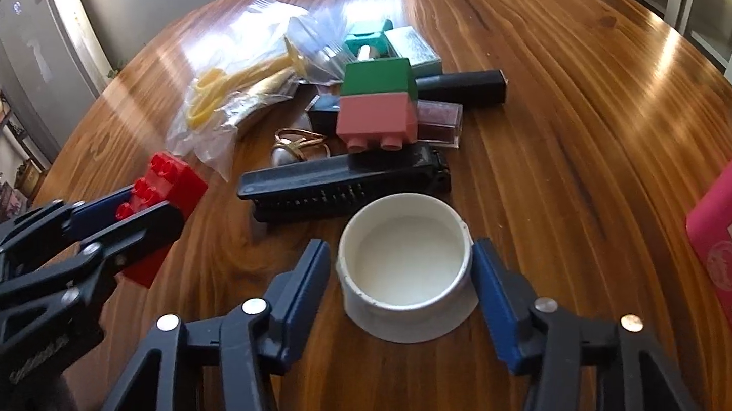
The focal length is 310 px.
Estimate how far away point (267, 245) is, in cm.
14.7
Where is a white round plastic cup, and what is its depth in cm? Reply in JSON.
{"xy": [405, 271], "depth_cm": 11.5}
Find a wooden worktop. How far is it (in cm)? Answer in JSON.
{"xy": [582, 134], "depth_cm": 16.8}
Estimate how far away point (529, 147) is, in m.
0.167
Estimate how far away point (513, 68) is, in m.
0.220
